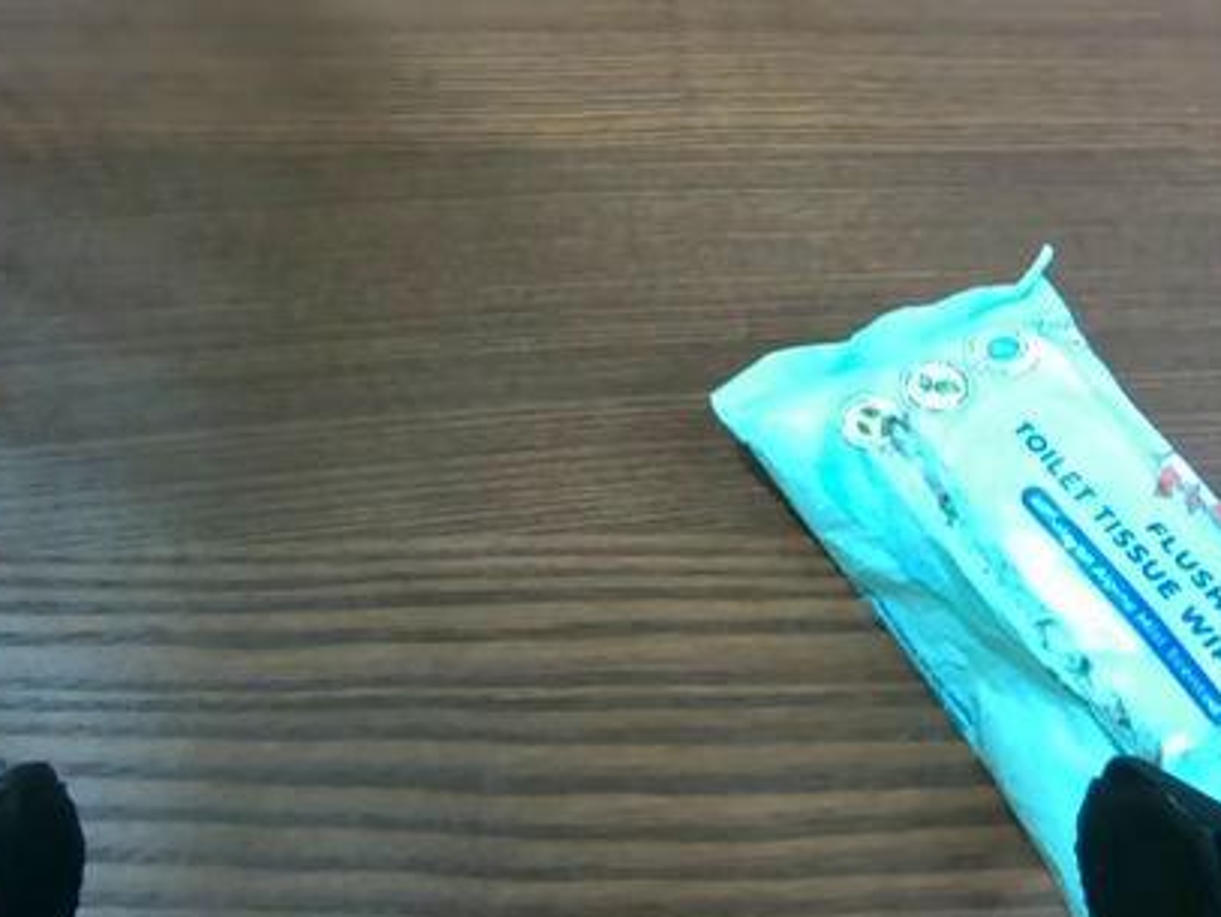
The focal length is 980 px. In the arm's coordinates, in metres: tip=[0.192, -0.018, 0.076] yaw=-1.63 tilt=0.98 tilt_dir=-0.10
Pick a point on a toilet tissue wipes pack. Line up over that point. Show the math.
Toilet tissue wipes pack: at (1066, 557)
Going straight down, the gripper lands at: (545, 914)
Offset right in the image ≈ 0.093 m
Offset up in the image ≈ 0.058 m
Image right, in the arm's axes = (cos(yaw), sin(yaw)) = (cos(-1.63), sin(-1.63)) = (-0.059, -0.998)
Image up, in the arm's axes = (-sin(yaw), cos(yaw)) = (0.998, -0.059)
Move = offset right × image right + offset up × image up = 0.093 × (-0.059, -0.998) + 0.058 × (0.998, -0.059) = (0.052, -0.096) m
New position = tip + move = (0.192, -0.018) + (0.052, -0.096) = (0.244, -0.114) m
Distance to move = √(0.052² + (-0.096)²) = 0.109 m
Already lined up (within 0.02 m)? 0.109 ≥ 0.02, so no
